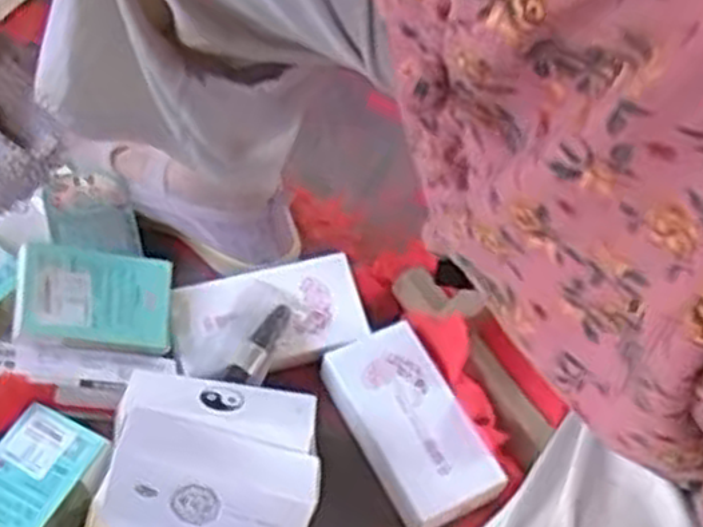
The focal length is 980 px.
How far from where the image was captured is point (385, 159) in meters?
0.901

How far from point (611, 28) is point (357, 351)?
22.57 inches

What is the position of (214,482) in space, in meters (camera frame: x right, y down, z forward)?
(-0.086, 0.137, 0.606)

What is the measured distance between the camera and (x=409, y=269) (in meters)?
0.816

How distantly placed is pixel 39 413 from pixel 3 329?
0.307ft

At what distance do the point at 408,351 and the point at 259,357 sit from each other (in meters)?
0.117

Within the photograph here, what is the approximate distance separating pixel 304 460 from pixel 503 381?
0.637ft

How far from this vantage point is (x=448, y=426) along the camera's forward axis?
2.382 ft

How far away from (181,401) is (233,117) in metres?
0.195

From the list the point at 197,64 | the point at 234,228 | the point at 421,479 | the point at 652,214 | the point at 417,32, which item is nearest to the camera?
the point at 652,214

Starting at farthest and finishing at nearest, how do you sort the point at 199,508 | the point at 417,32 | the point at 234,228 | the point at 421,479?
the point at 234,228 → the point at 421,479 → the point at 199,508 → the point at 417,32

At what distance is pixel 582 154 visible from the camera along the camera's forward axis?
8.45 inches

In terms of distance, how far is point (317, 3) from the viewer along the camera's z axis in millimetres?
482

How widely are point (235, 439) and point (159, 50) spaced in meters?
0.254

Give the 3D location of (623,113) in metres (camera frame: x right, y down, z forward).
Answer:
(0.053, -0.029, 0.198)

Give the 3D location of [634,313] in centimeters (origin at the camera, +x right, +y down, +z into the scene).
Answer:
(6.8, 1.2, 24.1)

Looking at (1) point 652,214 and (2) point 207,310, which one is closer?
(1) point 652,214

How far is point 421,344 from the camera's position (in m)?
0.765

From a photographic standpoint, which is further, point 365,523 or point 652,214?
point 365,523

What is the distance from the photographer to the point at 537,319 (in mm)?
283

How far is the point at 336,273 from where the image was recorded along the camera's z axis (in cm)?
78.8

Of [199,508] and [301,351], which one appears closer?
[199,508]

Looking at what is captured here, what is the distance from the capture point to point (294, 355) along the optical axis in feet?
2.458
